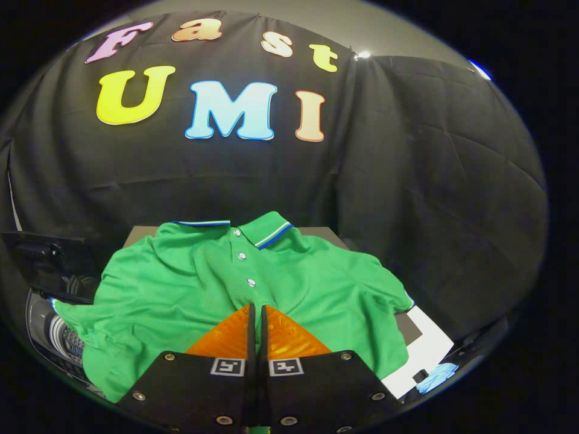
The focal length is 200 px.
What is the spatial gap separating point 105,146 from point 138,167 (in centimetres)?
18.5

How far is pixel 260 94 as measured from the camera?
0.666 m

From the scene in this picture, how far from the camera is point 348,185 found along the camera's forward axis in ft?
3.158

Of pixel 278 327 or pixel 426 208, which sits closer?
pixel 278 327

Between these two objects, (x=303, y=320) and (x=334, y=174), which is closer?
(x=303, y=320)

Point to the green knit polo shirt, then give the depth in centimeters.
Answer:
(186,289), 17.5 centimeters

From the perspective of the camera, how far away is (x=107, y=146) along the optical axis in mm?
444

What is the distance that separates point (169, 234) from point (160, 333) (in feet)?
0.453

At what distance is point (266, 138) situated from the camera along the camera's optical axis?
2.516 ft

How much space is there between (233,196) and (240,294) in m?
0.688

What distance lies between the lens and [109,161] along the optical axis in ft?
1.547

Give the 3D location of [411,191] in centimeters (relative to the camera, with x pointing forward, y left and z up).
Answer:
(78.8, -57.0, 13.7)

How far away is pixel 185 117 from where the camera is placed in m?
0.583

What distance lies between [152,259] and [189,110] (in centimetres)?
69.0

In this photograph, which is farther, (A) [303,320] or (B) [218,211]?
(B) [218,211]

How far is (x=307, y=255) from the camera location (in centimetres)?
27.4

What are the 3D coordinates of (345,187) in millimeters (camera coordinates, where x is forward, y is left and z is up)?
(976, -288, 172)

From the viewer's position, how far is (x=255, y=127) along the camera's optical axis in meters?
0.724
